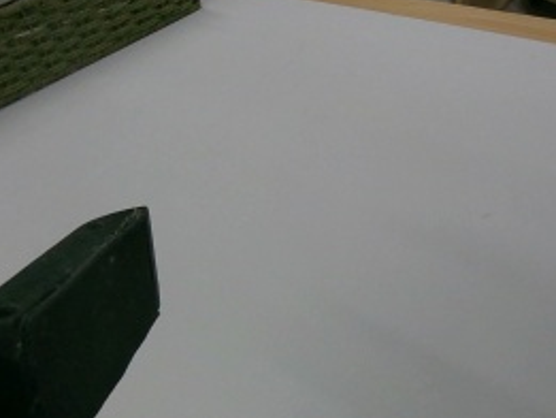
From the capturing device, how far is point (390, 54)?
40.4cm

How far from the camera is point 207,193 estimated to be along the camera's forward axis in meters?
0.314

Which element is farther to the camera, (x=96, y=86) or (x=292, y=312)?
(x=96, y=86)

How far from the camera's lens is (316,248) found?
26.3 cm

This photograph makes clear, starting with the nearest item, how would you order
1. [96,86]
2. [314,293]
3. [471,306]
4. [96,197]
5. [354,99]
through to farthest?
1. [471,306]
2. [314,293]
3. [96,197]
4. [354,99]
5. [96,86]

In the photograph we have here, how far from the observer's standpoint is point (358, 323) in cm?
22.5

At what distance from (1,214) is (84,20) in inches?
9.07

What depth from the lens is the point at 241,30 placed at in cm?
49.2

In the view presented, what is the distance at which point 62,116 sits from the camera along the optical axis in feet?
1.379

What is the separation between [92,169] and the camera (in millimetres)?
355

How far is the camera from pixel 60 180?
35.3 centimetres

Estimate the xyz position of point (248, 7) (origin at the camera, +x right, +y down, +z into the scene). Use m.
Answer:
(-0.033, -0.234, 0.536)

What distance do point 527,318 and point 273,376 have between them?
0.397 feet

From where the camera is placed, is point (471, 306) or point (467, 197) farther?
point (467, 197)

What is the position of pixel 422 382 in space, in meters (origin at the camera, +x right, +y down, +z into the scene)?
(0.063, 0.075, 0.197)

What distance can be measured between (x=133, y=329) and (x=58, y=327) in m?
0.021

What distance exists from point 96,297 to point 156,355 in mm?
169

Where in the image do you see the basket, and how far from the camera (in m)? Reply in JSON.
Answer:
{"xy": [41, 35], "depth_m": 0.446}
